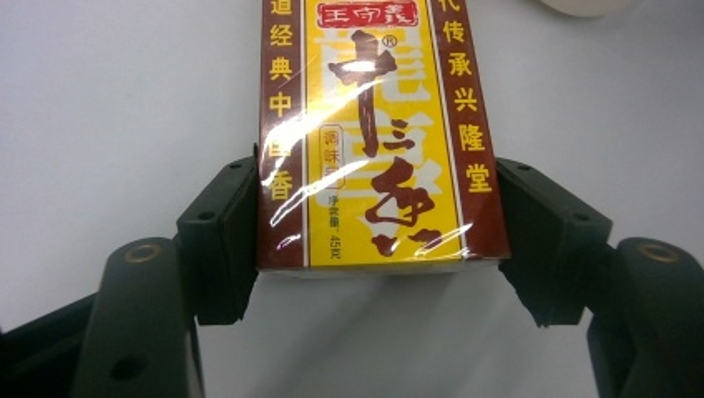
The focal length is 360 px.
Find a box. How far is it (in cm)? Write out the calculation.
Pixel: (379, 201)
Endpoints: (261, 137), (488, 137)
Apparent size = 488 − 261 = 227 px
Actual size ≈ 5.2 cm
Depth = focal length × actual size / apparent size = 360 × 5.2 / 227 = 8.2 cm
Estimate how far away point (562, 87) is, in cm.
13.7
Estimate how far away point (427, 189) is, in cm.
7.9
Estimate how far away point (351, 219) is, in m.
0.077
